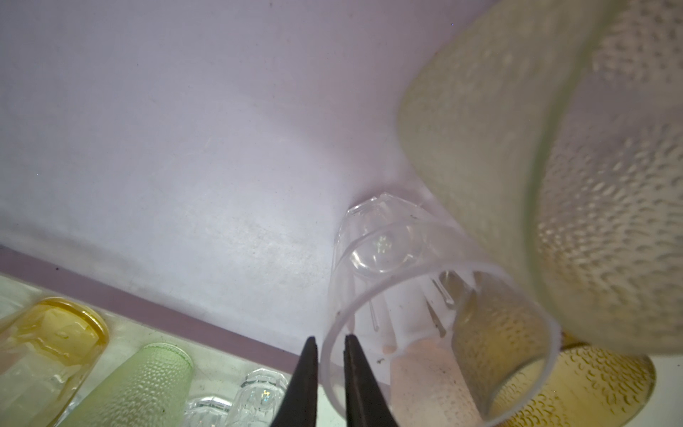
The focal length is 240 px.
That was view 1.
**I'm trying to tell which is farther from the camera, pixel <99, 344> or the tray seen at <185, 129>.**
Pixel <99, 344>.

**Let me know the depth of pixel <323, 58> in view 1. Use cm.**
12.7cm.

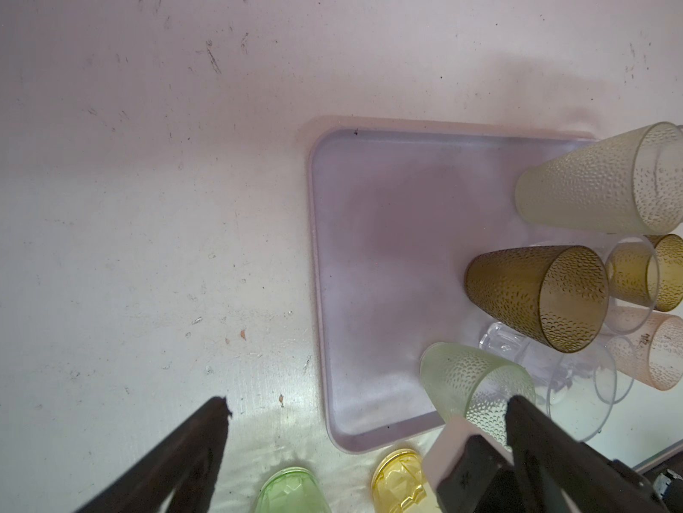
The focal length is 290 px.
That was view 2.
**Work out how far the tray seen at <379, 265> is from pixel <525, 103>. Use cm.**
23.6cm.

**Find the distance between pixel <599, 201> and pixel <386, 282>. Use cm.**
18.7cm.

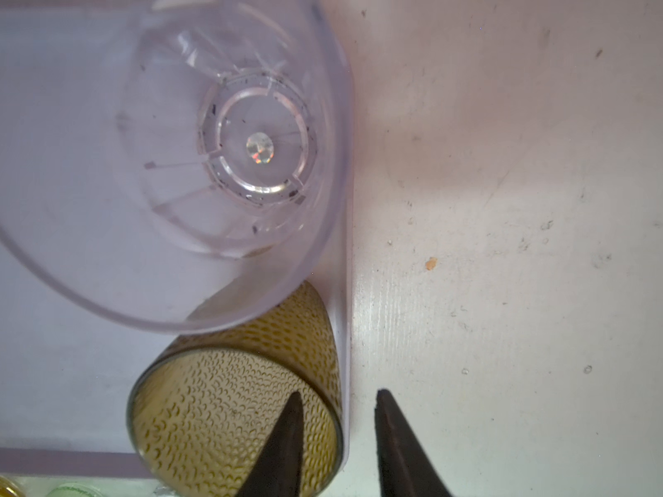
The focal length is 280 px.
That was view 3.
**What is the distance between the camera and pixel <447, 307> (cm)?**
16.7cm.

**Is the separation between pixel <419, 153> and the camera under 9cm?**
No.

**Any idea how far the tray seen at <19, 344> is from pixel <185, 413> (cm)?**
16.3cm.

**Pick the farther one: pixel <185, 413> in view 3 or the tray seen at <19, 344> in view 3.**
The tray seen at <19, 344> in view 3.

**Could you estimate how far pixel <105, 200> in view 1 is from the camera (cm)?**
15.3cm.

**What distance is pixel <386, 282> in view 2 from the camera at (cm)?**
26.5cm.

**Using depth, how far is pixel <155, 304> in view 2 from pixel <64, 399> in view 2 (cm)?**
8.0cm.

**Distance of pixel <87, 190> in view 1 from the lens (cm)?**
15.1cm.

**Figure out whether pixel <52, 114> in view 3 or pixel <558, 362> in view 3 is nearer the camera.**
Pixel <52, 114> in view 3.

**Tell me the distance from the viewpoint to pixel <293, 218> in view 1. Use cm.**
16.1cm.

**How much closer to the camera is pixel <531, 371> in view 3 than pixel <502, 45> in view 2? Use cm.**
10.6cm.

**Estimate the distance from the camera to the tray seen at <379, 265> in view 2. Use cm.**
26.3cm.

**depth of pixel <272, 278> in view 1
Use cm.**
17.9cm.

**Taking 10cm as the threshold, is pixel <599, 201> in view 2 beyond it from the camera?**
Yes.

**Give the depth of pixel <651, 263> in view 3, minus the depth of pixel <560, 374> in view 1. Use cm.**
2.2cm.

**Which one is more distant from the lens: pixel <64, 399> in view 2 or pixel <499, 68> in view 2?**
Pixel <499, 68> in view 2.

